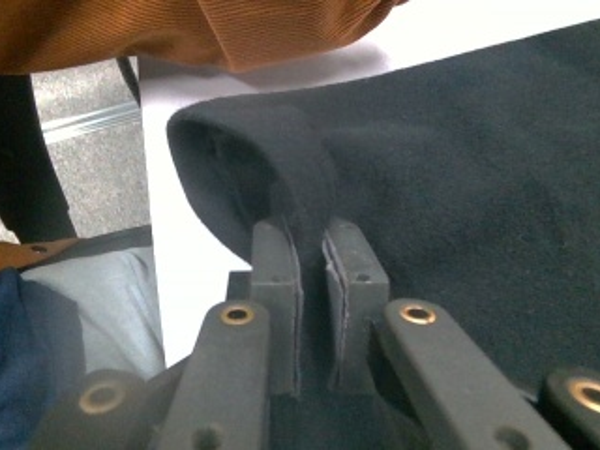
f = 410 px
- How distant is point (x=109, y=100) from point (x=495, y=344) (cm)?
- Best guess: 142.3 cm.
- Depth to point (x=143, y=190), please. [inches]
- Depth: 42.6 in.
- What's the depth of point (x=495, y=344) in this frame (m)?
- 0.134 m from the camera.
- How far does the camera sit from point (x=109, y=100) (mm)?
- Its depth is about 1292 mm.
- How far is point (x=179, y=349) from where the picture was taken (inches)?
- It's about 5.4 in away.
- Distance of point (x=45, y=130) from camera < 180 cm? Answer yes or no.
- yes
